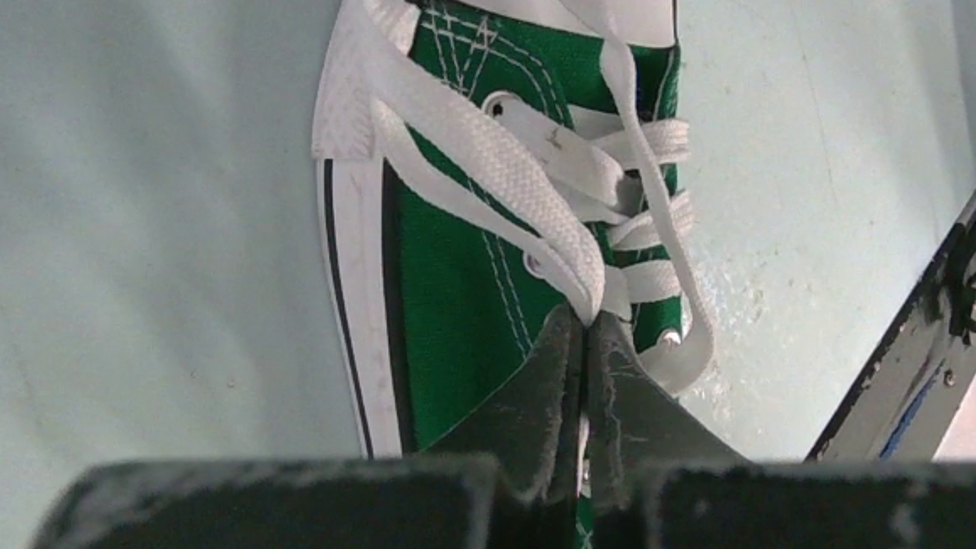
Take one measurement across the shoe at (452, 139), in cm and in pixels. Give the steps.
Physical size ≈ 9.4 cm
Edge pixels: (315, 154), (673, 117)
Size in the image = sqrt((673 - 315)^2 + (154 - 117)^2) = 360 px
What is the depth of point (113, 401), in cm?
14.6
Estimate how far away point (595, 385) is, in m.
0.10
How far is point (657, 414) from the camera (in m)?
0.09
